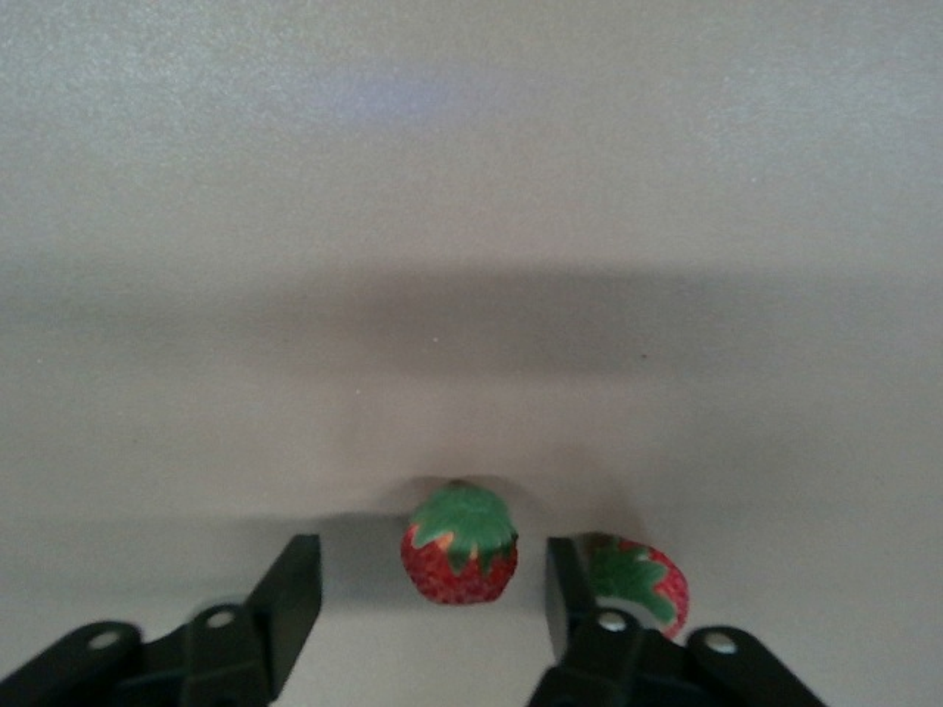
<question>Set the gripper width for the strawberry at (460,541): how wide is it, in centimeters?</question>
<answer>3.0</answer>
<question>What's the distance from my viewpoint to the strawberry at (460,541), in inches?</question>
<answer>5.8</answer>
